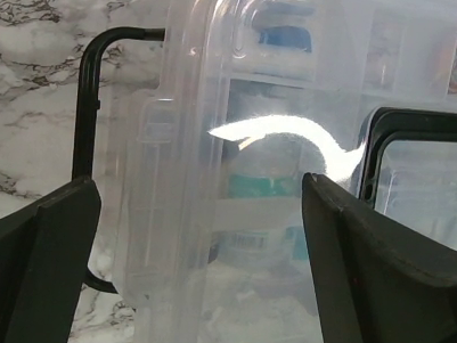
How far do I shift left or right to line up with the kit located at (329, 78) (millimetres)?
43 millimetres to the right
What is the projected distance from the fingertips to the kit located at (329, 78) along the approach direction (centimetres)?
2.3 centimetres
